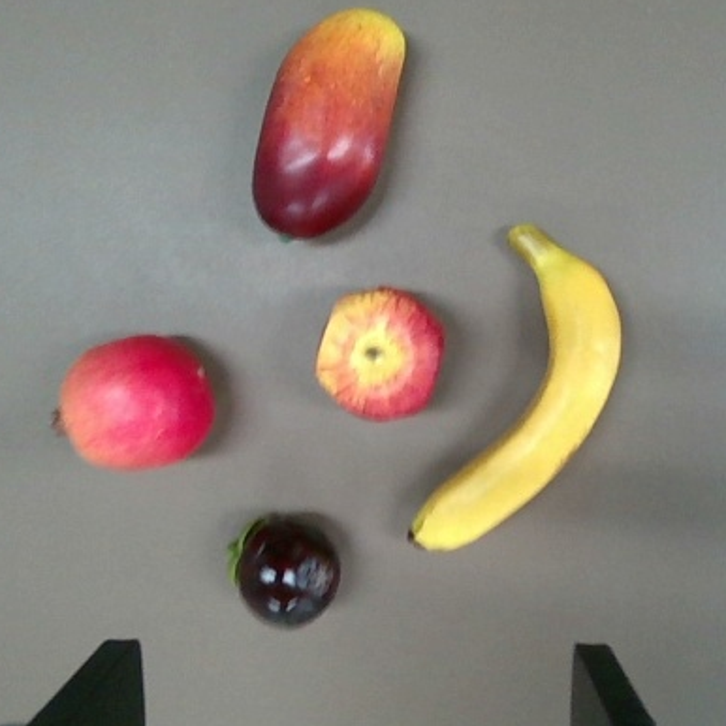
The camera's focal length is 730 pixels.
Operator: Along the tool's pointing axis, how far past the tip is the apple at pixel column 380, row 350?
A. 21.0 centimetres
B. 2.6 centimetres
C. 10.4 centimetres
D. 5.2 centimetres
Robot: A. 21.0 centimetres
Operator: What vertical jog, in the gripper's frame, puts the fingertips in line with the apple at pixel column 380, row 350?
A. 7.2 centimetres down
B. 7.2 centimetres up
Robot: B. 7.2 centimetres up
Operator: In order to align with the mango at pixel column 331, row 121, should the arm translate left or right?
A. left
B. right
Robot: A. left
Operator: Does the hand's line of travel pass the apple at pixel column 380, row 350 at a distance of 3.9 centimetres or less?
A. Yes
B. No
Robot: B. No
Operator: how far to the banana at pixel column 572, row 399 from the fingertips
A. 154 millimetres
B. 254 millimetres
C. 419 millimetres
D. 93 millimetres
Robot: B. 254 millimetres
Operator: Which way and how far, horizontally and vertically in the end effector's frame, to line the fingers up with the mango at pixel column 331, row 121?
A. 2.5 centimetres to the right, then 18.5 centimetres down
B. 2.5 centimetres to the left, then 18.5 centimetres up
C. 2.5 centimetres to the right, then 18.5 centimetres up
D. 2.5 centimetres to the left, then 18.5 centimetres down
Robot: B. 2.5 centimetres to the left, then 18.5 centimetres up
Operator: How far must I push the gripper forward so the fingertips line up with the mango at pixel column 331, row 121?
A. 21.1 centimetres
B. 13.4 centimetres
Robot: A. 21.1 centimetres
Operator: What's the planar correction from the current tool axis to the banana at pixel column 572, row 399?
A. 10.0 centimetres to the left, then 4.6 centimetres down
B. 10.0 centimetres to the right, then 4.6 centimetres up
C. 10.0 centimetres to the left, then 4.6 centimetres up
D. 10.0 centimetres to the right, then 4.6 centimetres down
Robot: B. 10.0 centimetres to the right, then 4.6 centimetres up
